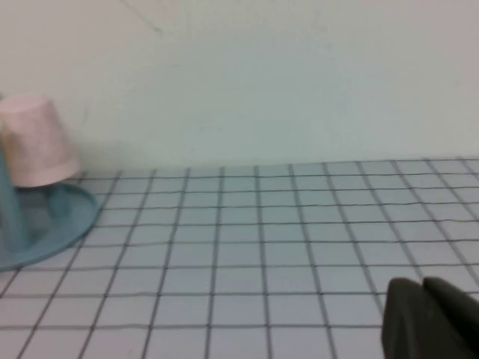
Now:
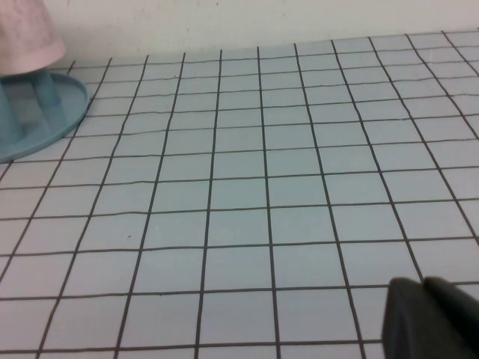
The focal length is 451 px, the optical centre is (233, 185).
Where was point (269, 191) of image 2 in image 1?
[268, 307]
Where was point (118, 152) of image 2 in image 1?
[124, 262]
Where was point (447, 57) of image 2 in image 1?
[429, 182]
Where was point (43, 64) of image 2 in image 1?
[59, 179]
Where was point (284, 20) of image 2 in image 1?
[280, 144]
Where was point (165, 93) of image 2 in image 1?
[169, 206]
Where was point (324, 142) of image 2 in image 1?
[319, 259]
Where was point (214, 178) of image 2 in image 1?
[215, 292]
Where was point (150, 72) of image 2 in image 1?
[156, 185]
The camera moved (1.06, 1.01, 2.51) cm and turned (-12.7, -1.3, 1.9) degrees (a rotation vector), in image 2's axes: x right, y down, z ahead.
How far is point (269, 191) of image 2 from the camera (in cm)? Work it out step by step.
Match in image 1: (268, 307)
Lens distortion: small
Without the rotation = (268, 307) rotated by (12.7, 1.3, -1.9) degrees = (279, 203)
Parallax in y = 203 - 191 = 12 px
Pixels from centre = 203 - 185 = 18 px
Depth = (focal length · move down - pixels from centre · move ahead) / parallax = (451 · 1.01 - 18 · 2.51) / 12 = (455.51 - 45.18) / 12 = 410.33 / 12 = 34.2 cm
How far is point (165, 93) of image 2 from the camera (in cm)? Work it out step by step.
Match in image 1: (169, 206)
Lens distortion: small
Without the rotation = (169, 206) rotated by (12.7, 1.3, -1.9) degrees = (178, 107)
Parallax in y = 107 - 93 = 14 px
Pixels from centre = 107 - 185 = -78 px
Depth = (focal length · move down - pixels from centre · move ahead) / parallax = (451 · 1.01 - (-78) · 2.51) / 14 = (455.51 - (-195.78)) / 14 = 651.29 / 14 = 46.5 cm
